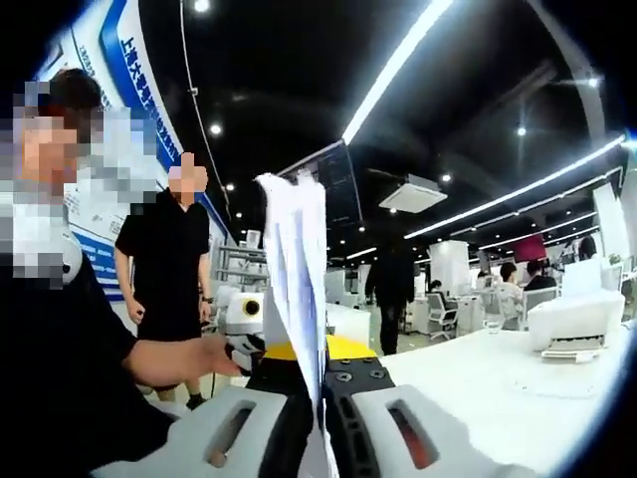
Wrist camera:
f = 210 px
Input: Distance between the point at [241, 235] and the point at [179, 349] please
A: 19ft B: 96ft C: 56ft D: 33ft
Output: A: 19ft
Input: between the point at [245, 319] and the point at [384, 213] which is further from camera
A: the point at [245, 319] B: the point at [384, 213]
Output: B: the point at [384, 213]
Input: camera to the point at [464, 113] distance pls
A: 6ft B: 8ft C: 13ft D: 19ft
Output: A: 6ft
